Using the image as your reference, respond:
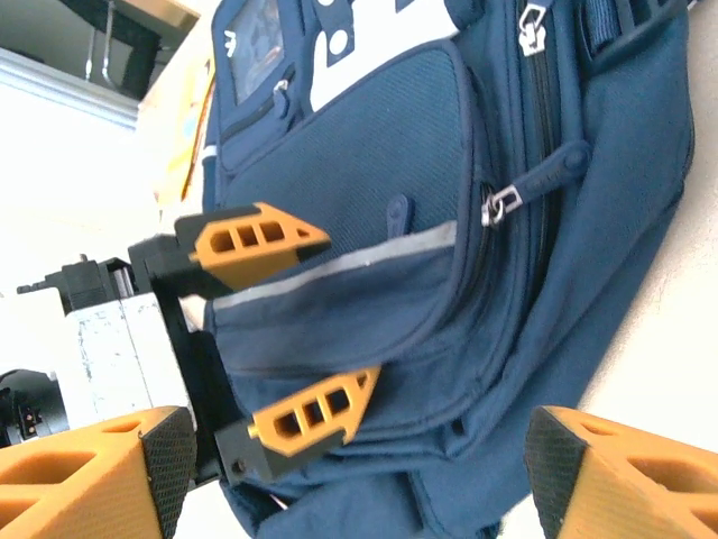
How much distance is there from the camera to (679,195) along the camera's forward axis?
159 mm

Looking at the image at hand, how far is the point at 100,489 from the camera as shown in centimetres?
6.3

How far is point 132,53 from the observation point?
98.56 inches

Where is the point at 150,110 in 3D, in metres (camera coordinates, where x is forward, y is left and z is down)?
(0.773, 0.362, -0.275)

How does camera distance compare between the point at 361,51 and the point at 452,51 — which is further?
the point at 361,51

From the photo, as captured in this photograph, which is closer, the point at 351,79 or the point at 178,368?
the point at 178,368

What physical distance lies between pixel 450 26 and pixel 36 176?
2.634 feet

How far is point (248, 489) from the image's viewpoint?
23.8 cm

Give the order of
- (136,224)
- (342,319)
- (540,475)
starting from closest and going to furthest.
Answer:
(540,475) → (342,319) → (136,224)

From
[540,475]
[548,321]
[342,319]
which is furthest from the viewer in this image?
[342,319]

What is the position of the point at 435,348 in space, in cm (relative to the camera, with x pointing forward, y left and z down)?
(18.7, -3.4, 3.5)

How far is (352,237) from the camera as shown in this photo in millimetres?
223

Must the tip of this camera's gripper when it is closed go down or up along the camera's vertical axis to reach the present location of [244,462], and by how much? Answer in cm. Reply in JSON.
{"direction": "down", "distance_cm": 4.3}

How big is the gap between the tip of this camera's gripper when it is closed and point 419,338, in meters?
0.086

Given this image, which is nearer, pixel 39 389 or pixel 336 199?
pixel 39 389

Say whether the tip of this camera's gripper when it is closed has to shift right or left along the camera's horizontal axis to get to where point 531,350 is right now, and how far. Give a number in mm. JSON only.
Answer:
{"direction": "right", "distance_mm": 64}

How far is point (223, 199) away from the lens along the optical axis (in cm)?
35.0

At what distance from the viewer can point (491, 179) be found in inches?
6.81

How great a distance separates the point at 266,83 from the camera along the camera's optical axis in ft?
1.076

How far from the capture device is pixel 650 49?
0.517 feet

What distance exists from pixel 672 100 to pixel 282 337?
20.1 centimetres

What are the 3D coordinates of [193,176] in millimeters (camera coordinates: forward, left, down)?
(562, 208, -115)

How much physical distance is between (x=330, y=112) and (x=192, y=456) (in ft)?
0.646

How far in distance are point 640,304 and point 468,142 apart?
9.3 centimetres

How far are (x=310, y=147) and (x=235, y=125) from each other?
0.450 feet

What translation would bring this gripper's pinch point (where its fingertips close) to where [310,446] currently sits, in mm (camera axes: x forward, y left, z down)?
(83, 19, 38)

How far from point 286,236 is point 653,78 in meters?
0.156
